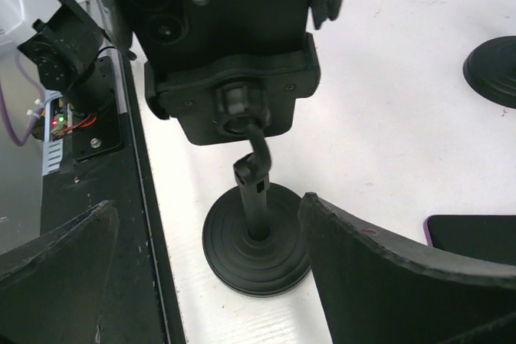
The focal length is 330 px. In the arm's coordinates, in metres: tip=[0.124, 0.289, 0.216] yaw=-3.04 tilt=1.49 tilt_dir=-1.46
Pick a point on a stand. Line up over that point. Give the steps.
Stand: at (501, 62)
Where the gripper would land: (247, 300)
Error right in the image ≈ 0.324 m
Error up in the image ≈ 0.252 m
Image right, in the arm's axes = (cos(yaw), sin(yaw)) = (cos(-3.04), sin(-3.04)) = (-0.995, -0.101)
Image up, in the arm's axes = (-sin(yaw), cos(yaw)) = (0.101, -0.995)
Move = error right × image right + error up × image up = 0.324 × (-0.995, -0.101) + 0.252 × (0.101, -0.995) = (-0.297, -0.283) m
Target = tip + move = (0.124, 0.289) + (-0.297, -0.283) = (-0.173, 0.006) m
Distance to move = √((-0.297)² + (-0.283)²) = 0.410 m
Lined up before moving (within 0.02 m)? 0.410 ≥ 0.02, so no
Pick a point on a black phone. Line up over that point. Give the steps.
Black phone: at (494, 238)
Where the gripper would land: (247, 300)
Error right in the image ≈ 0.229 m
Error up in the image ≈ 0.042 m
Image right, in the arm's axes = (cos(yaw), sin(yaw)) = (cos(-3.04), sin(-3.04)) = (-0.995, -0.101)
Image up, in the arm's axes = (-sin(yaw), cos(yaw)) = (0.101, -0.995)
Move = error right × image right + error up × image up = 0.229 × (-0.995, -0.101) + 0.042 × (0.101, -0.995) = (-0.224, -0.065) m
Target = tip + move = (0.124, 0.289) + (-0.224, -0.065) = (-0.100, 0.224) m
Distance to move = √((-0.224)² + (-0.065)²) = 0.233 m
Lined up before moving (within 0.02 m)? 0.233 ≥ 0.02, so no
